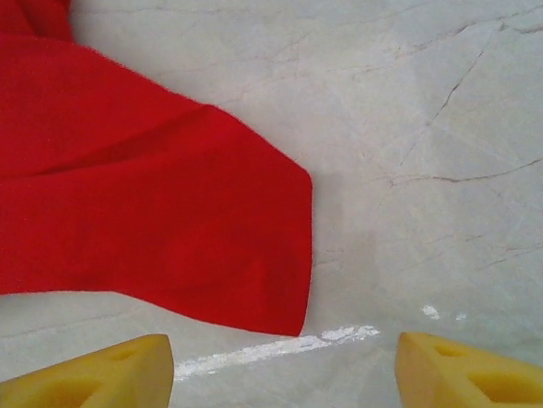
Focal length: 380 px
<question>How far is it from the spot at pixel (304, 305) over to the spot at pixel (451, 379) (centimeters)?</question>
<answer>11.3</answer>
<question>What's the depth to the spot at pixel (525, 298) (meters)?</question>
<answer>0.170</answer>
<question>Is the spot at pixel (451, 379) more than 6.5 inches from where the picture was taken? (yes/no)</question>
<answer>no</answer>
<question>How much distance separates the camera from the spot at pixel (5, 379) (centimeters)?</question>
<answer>19.7</answer>
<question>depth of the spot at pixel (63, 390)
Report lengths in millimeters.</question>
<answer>72</answer>
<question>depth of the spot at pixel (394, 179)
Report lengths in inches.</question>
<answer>6.9</answer>
